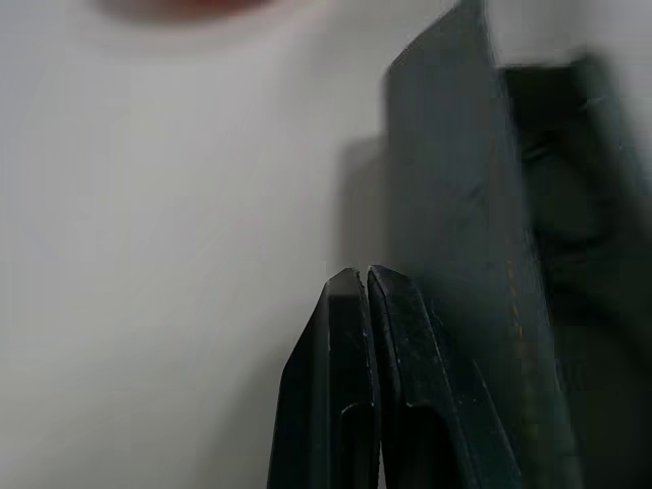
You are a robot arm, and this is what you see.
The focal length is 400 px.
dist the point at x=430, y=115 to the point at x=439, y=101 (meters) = 0.004
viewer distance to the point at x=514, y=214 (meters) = 0.078
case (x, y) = x=457, y=204
